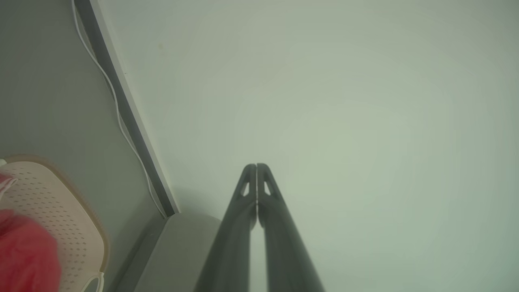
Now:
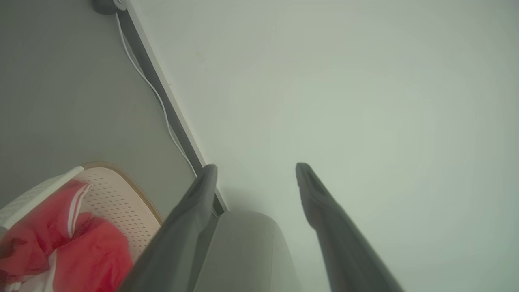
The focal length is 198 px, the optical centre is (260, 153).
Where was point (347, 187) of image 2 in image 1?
[297, 196]
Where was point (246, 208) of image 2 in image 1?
[198, 211]
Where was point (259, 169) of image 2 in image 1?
[215, 172]
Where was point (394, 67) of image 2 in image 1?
[346, 92]
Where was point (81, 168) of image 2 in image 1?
[3, 161]
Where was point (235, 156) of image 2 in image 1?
[191, 157]
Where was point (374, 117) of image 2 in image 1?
[325, 134]
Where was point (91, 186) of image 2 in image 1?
[16, 181]
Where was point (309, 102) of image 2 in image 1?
[269, 113]
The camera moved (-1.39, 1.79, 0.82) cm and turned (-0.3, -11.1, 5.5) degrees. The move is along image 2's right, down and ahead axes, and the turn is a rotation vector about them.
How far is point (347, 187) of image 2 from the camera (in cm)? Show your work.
In image 1: (297, 196)
Lens distortion: small
Corrected for the turn = (297, 196) rotated by (0.3, 11.1, -5.5) degrees = (343, 192)
Shift in y = 192 - 187 = 5 px, too small to triangulate
Depth ≈ 79.4 cm
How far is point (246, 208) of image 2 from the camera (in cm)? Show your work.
In image 1: (198, 211)
Lens distortion: small
Corrected for the turn = (198, 211) rotated by (0.3, 11.1, -5.5) degrees = (244, 211)
Shift in y = 211 - 208 = 3 px, too small to triangulate
Depth ≈ 96.2 cm
